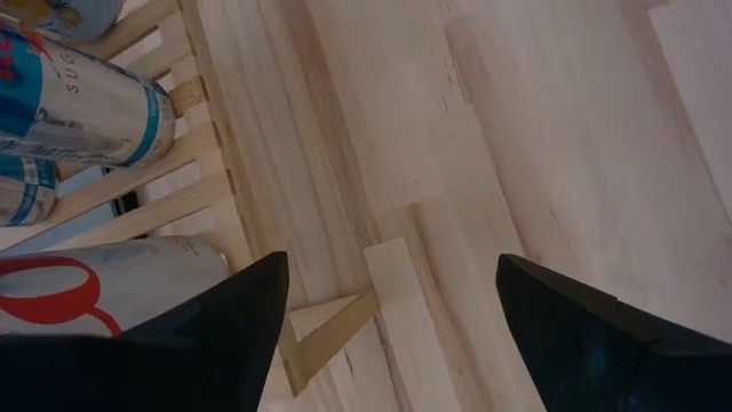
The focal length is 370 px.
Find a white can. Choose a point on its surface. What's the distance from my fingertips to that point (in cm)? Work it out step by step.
Where the fingertips would meet: at (402, 274), depth ≈ 11.0 cm
White can: at (85, 113), depth ≈ 15.8 cm
Ahead = object depth - fingertip depth = 15.8 - 11.0 = 4.8 cm
Right of the fingertips ≈ -13.2 cm
Down from the fingertips ≈ -6.0 cm
Total distance = sqrt(ahead^2 + right^2 + down^2) = sqrt(4.8^2 + (-13.2)^2 + (-6.0)^2) = 15.3 cm
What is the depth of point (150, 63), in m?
0.208
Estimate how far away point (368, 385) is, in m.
0.349
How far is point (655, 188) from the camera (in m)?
0.278
